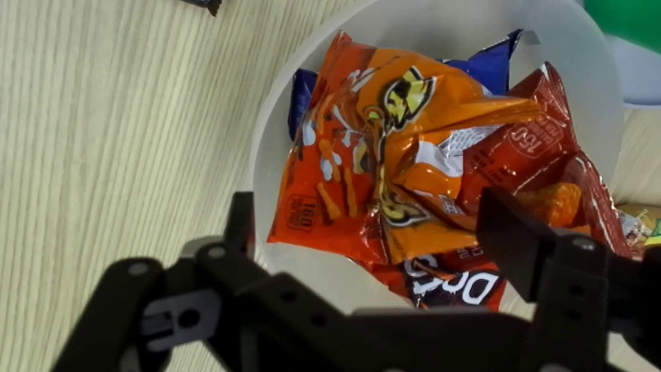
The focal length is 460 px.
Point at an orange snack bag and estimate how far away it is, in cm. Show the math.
Location: (393, 99)
Endpoints: (366, 261), (440, 62)
Apparent size = sqrt((440 - 366)^2 + (261 - 62)^2) = 212 px
Physical size: about 8.9 cm
Distance = focal length * physical size / apparent size = 460 * 8.9 / 212 = 19.3 cm
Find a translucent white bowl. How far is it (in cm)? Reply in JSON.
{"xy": [449, 12], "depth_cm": 25.2}
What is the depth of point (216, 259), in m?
0.115
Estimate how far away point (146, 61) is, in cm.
27.5
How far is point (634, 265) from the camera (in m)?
0.117
